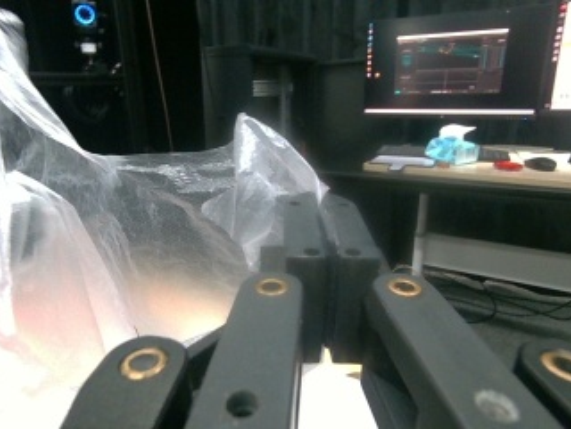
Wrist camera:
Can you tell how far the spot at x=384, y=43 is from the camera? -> It's 1.450 m away.
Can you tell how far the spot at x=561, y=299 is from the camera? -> It's 1.758 m away.
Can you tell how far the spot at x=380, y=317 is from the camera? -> It's 0.068 m away.
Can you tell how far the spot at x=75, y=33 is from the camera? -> It's 1.300 m away.
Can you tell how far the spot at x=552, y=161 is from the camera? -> It's 1.127 m away.
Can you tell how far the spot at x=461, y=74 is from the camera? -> It's 1.359 m away.
